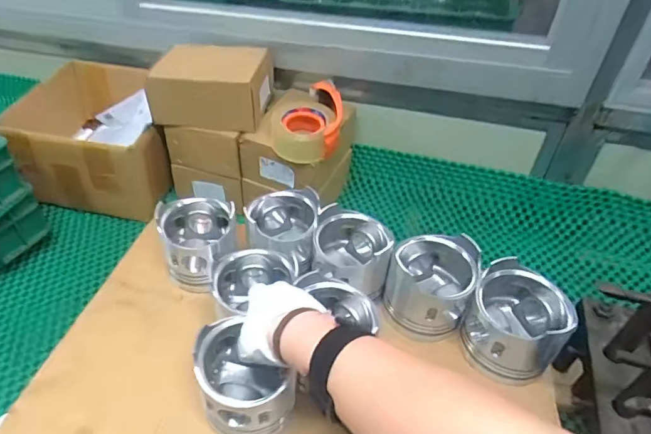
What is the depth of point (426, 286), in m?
0.531
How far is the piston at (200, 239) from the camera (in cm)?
63.8
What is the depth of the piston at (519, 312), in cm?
53.3
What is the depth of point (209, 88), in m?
0.798
